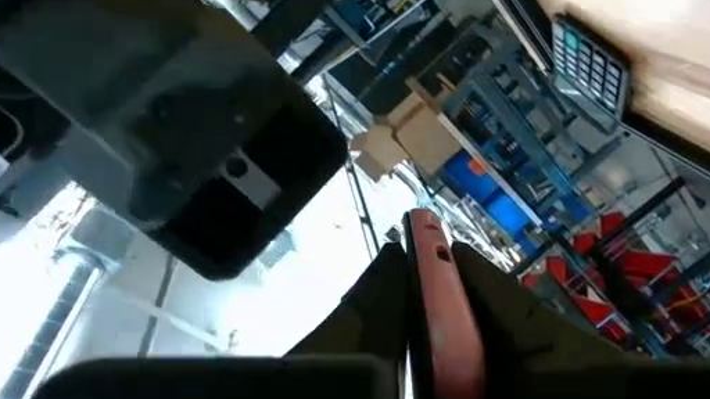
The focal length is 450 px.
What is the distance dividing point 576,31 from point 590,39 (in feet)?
0.071

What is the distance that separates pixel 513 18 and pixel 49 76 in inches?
26.67

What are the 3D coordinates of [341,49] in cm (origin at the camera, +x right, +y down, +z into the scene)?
(-3.2, -38.0, 112.2)

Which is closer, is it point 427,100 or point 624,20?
point 624,20

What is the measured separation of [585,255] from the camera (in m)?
3.350

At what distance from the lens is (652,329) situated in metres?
2.726

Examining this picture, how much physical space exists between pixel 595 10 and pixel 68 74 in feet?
1.645

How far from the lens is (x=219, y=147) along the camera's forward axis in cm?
13.8

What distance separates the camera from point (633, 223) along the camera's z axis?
133.17 inches

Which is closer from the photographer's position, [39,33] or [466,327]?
[466,327]

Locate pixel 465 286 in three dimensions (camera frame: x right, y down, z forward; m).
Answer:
(0.021, 0.016, 0.083)

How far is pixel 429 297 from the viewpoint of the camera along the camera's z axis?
78 millimetres

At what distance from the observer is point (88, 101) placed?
13.8cm

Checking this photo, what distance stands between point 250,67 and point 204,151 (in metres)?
0.029

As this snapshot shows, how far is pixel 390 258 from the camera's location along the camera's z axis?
9.5 centimetres

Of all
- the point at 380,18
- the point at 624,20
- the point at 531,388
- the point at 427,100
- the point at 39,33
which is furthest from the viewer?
the point at 427,100

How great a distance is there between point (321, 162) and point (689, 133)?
51.7 centimetres

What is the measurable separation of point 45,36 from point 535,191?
4024 mm

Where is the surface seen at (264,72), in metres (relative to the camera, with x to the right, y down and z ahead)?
(-0.027, -0.038, 0.136)

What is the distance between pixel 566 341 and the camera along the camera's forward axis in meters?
0.060

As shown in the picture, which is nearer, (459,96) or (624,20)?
(624,20)

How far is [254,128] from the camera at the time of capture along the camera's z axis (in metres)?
0.138

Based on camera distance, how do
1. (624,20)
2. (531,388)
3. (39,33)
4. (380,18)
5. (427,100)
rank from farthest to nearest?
(427,100) > (380,18) > (624,20) > (39,33) > (531,388)
